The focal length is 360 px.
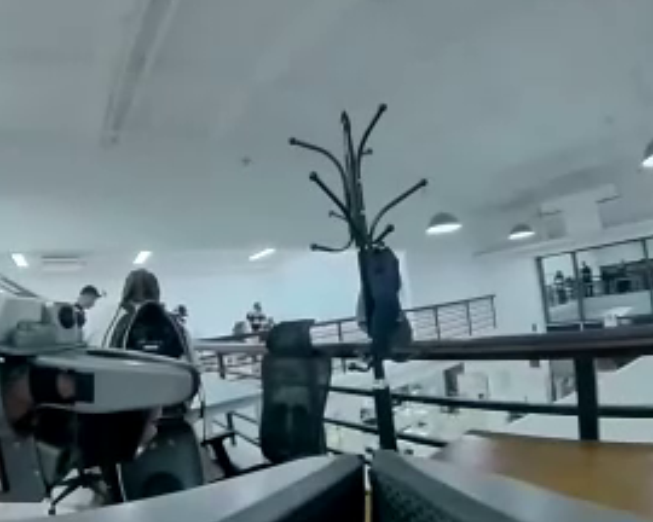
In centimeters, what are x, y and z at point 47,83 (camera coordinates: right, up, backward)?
(-253.5, 161.2, -274.5)

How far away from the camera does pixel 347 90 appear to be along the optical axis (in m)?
3.768

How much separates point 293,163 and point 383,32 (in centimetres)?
221.4

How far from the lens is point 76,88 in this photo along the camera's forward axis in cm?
291.5

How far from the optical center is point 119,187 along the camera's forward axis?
4268mm

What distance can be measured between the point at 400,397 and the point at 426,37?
10.292 feet

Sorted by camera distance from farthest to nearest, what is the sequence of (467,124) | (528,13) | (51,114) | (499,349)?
(467,124) > (51,114) > (528,13) > (499,349)

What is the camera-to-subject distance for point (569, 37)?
2.800 m

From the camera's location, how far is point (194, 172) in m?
4.514

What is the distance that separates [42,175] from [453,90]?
4835 mm

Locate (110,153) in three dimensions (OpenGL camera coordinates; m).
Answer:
(-2.566, 1.282, -3.985)

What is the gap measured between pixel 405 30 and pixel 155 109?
8.654ft

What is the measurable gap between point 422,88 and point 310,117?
1321 millimetres

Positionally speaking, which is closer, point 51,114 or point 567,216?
point 51,114

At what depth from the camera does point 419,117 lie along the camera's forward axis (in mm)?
4244

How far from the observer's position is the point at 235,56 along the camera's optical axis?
3.125 m

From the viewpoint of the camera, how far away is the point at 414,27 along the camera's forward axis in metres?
2.913

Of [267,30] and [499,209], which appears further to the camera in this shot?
[499,209]

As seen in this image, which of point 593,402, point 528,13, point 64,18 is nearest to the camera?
point 593,402

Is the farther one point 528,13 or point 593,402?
point 528,13

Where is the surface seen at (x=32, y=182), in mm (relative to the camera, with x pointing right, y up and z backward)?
(-3509, 961, -3755)

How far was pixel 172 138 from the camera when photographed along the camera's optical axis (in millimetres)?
4238

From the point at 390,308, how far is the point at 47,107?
398.4 centimetres
